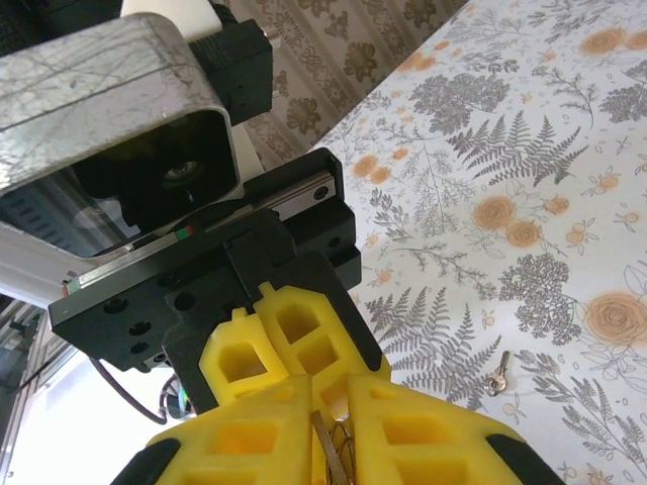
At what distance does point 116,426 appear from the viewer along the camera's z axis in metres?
0.581

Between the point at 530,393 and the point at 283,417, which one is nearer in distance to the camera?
the point at 283,417

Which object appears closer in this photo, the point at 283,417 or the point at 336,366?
the point at 283,417

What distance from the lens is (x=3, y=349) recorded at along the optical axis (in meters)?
1.024

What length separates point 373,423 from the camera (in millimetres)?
68

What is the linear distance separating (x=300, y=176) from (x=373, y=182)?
40.7cm

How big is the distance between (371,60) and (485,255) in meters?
0.489

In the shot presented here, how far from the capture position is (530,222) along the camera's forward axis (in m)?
0.370

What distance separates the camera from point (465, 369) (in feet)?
1.091

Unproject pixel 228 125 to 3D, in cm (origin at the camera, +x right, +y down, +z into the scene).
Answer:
(-1.8, -2.2, 7.5)

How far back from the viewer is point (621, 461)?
0.247 metres

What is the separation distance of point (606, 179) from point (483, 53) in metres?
0.287

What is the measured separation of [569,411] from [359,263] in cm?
21.9

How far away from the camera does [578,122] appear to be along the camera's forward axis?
0.396 meters

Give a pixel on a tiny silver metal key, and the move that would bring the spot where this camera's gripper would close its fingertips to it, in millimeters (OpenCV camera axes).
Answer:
(495, 375), offset (135, 72, 223)

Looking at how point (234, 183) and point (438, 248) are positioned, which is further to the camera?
point (438, 248)

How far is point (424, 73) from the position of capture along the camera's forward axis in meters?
0.604

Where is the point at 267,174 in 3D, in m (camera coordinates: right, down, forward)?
(-0.020, -0.023, 0.136)
